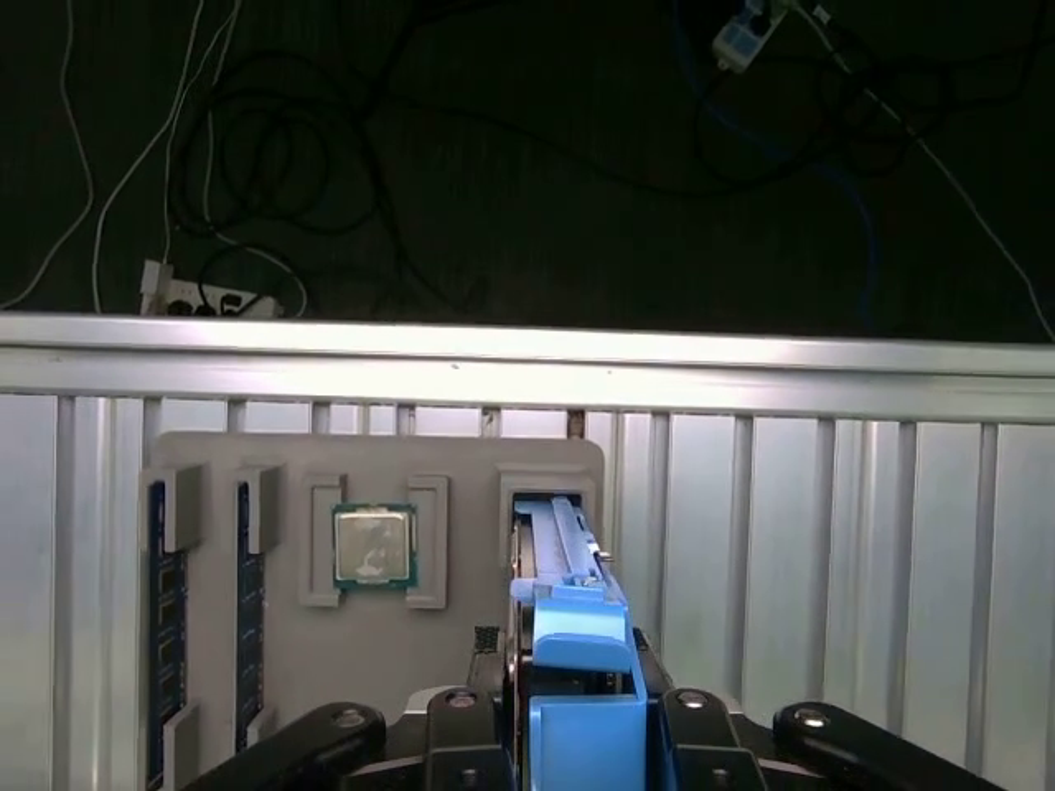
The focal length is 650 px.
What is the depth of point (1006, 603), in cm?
31.2
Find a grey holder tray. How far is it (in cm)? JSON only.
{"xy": [216, 460], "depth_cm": 29.6}
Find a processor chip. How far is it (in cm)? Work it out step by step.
Position in the image: (375, 546)
Edges: (373, 504), (375, 588)
Size in the image = √((375 - 373)² + (588 - 504)²) = 84 px
True size ≈ 3.7 cm
Depth = focal length × true size / size in the image = 650 × 3.7 / 84 = 28.6 cm
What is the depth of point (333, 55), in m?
1.122
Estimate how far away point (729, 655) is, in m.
0.310
